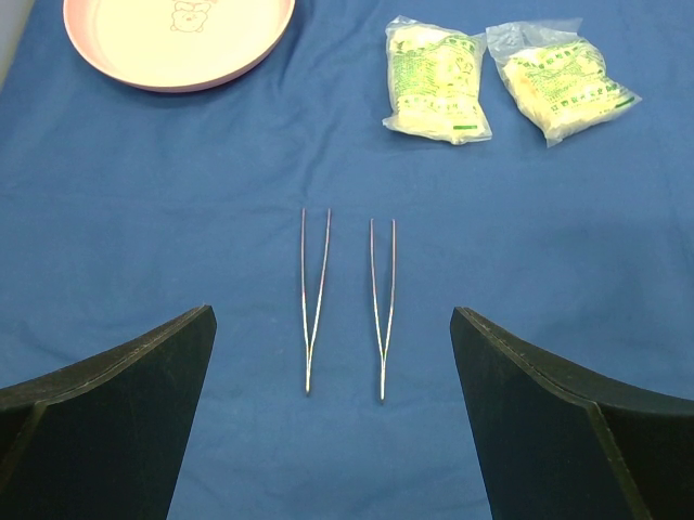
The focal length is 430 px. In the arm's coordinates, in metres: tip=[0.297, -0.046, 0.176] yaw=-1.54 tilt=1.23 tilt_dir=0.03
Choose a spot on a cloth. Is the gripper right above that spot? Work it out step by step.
Cloth: at (150, 206)
Going straight down, the gripper lands at: (339, 368)
Error right in the picture ~ -0.149 m
Error up in the picture ~ 0.124 m
Picture right, in the arm's axes = (cos(yaw), sin(yaw)) = (cos(-1.54), sin(-1.54)) = (0.031, -1.000)
Picture up, in the arm's axes = (-sin(yaw), cos(yaw)) = (1.000, 0.031)
Move = error right * picture right + error up * picture up = -0.149 * (0.031, -1.000) + 0.124 * (1.000, 0.031) = (0.119, 0.153) m
New position = tip + move = (0.297, -0.046) + (0.119, 0.153) = (0.416, 0.107) m
Distance to move = sqrt(0.119**2 + 0.153**2) = 0.194 m
Lined up (within 0.02 m)? 0.194 >= 0.02, so no
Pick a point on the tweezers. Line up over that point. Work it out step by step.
Tweezers: at (309, 341)
Going straight down, the gripper lands at: (339, 368)
Error right in the picture ~ -0.021 m
Error up in the picture ~ 0.018 m
Picture right, in the arm's axes = (cos(yaw), sin(yaw)) = (cos(-1.54), sin(-1.54)) = (0.031, -1.000)
Picture up, in the arm's axes = (-sin(yaw), cos(yaw)) = (1.000, 0.031)
Move = error right * picture right + error up * picture up = -0.021 * (0.031, -1.000) + 0.018 * (1.000, 0.031) = (0.017, 0.022) m
New position = tip + move = (0.297, -0.046) + (0.017, 0.022) = (0.314, -0.024) m
Distance to move = sqrt(0.017**2 + 0.022**2) = 0.028 m
Lined up to begin with (within 0.02 m)? 0.028 >= 0.02, so no
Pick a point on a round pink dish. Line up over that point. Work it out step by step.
Round pink dish: at (159, 46)
Going straight down, the gripper lands at: (339, 368)
Error right in the picture ~ -0.167 m
Error up in the picture ~ 0.287 m
Picture right, in the arm's axes = (cos(yaw), sin(yaw)) = (cos(-1.54), sin(-1.54)) = (0.031, -1.000)
Picture up, in the arm's axes = (-sin(yaw), cos(yaw)) = (1.000, 0.031)
Move = error right * picture right + error up * picture up = -0.167 * (0.031, -1.000) + 0.287 * (1.000, 0.031) = (0.282, 0.176) m
New position = tip + move = (0.297, -0.046) + (0.282, 0.176) = (0.579, 0.130) m
Distance to move = sqrt(0.282**2 + 0.176**2) = 0.332 m
Lined up to begin with (within 0.02 m)? 0.332 >= 0.02, so no
